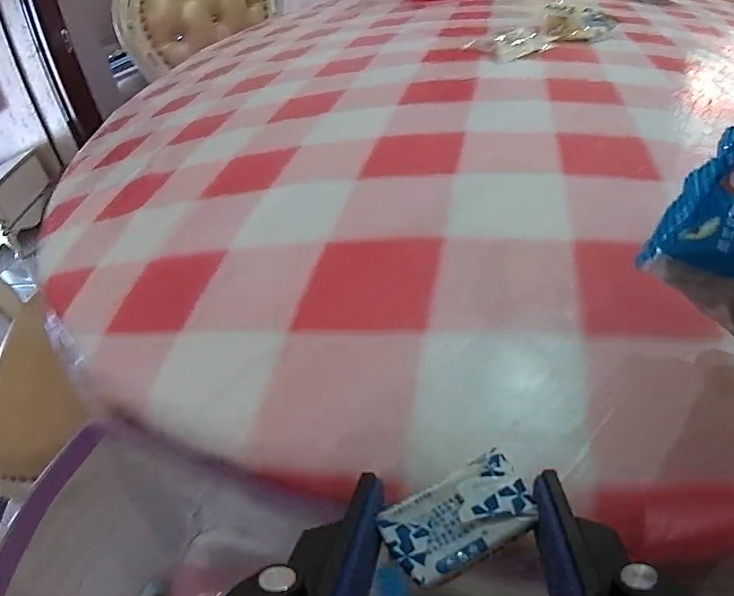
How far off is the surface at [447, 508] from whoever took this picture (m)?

It's 0.104 metres away.

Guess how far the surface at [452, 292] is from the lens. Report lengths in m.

It's about 0.189 metres away.

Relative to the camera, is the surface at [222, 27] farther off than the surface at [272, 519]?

Yes

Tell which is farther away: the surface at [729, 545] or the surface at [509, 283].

The more distant is the surface at [509, 283].

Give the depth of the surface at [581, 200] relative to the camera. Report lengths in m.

Maybe 0.217 metres.

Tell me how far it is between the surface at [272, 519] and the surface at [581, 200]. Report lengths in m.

~0.203 metres

